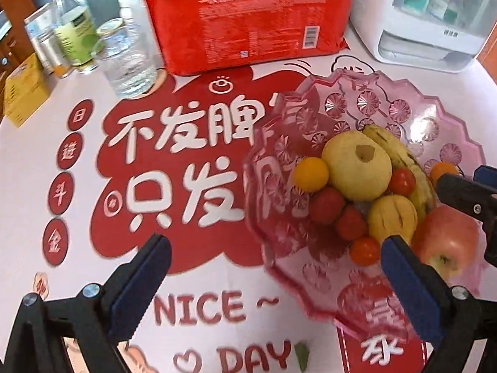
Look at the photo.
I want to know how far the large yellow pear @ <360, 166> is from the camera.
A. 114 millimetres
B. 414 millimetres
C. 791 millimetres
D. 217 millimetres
D. 217 millimetres

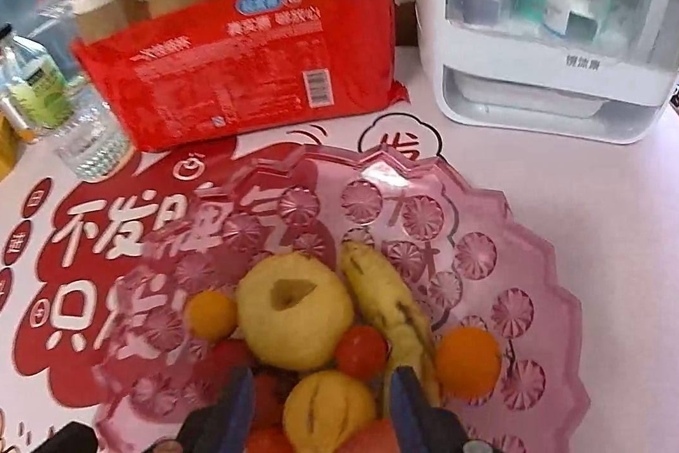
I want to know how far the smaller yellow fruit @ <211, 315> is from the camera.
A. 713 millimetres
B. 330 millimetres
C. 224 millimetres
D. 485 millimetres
C. 224 millimetres

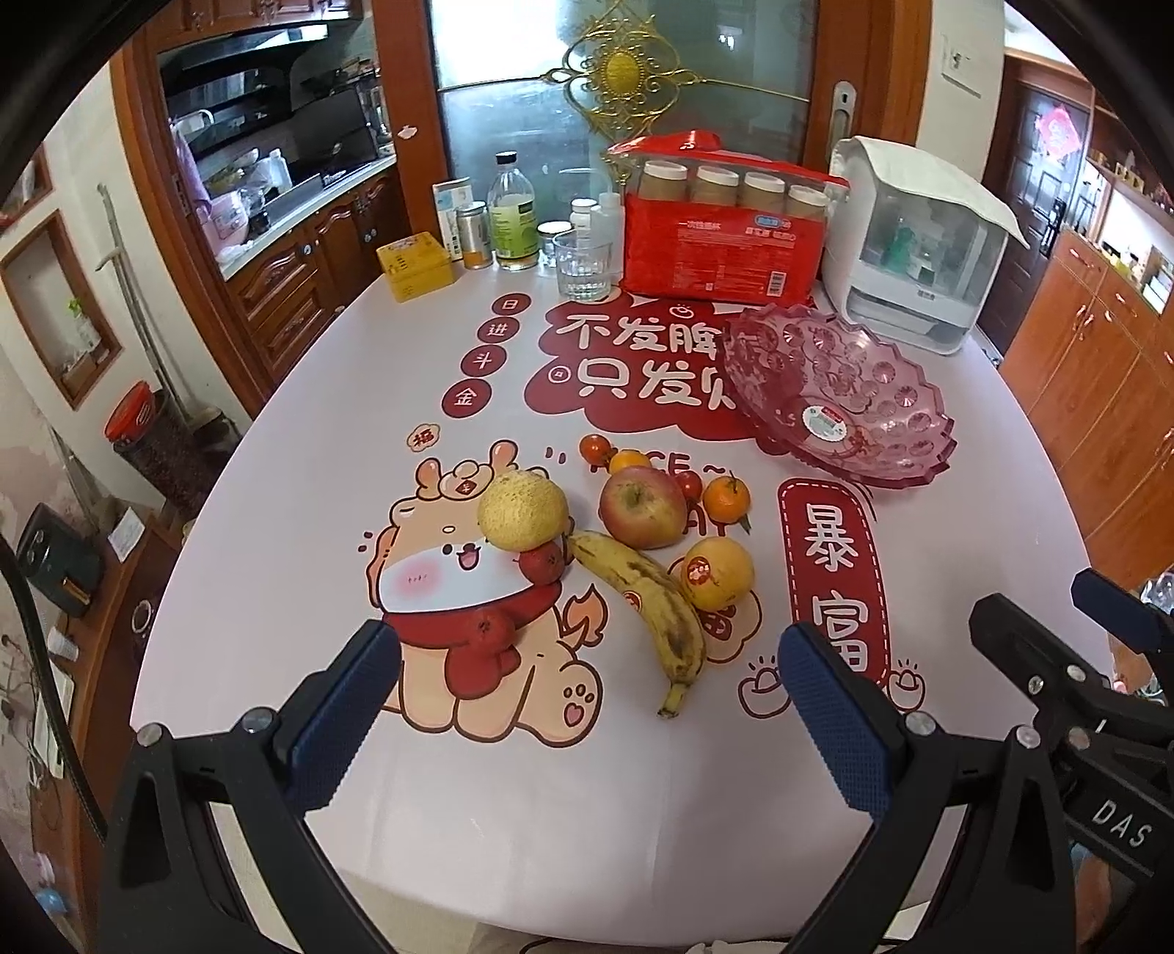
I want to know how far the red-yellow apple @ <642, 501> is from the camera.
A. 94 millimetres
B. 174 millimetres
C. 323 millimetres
C. 323 millimetres

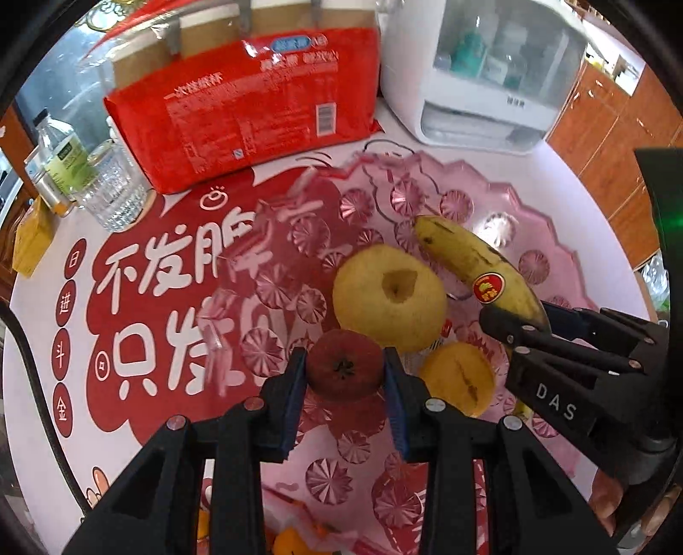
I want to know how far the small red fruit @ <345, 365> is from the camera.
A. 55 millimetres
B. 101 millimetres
B. 101 millimetres

